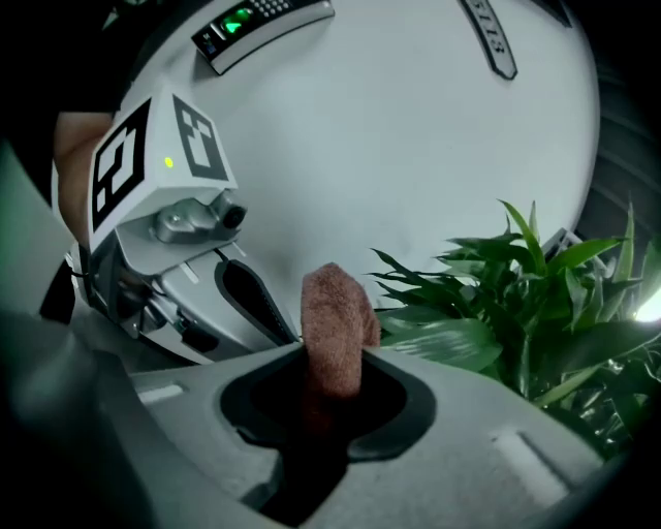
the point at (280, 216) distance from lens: 25.8 centimeters
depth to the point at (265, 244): 28.9 centimeters
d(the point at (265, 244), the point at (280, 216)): 6.6 centimeters
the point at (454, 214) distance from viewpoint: 29.0 centimeters
